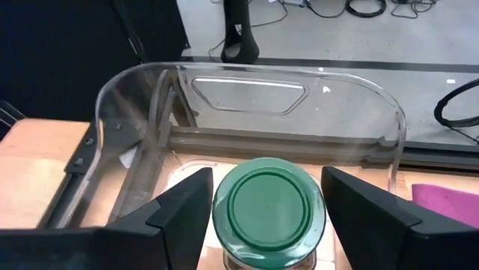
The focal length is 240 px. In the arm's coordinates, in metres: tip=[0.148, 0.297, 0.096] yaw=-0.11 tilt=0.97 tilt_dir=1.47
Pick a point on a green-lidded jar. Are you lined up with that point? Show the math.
Green-lidded jar: at (270, 210)
Going straight down, the gripper lands at: (264, 179)
Error right in the image ≈ 0.000 m
Error up in the image ≈ -0.020 m
Image right, in the arm's axes = (cos(yaw), sin(yaw)) = (cos(-0.11), sin(-0.11)) = (0.994, -0.110)
Image up, in the arm's axes = (-sin(yaw), cos(yaw)) = (0.110, 0.994)
Move = error right · image right + error up · image up = 0.000 · (0.994, -0.110) + (-0.020) · (0.110, 0.994) = (-0.002, -0.020) m
New position = tip + move = (0.148, 0.297) + (-0.002, -0.020) = (0.146, 0.277) m
Length of the move = √((-0.002)² + (-0.020)²) = 0.02010 m
Lined up (within 0.02 m)? 0.02010 ≥ 0.02, so no
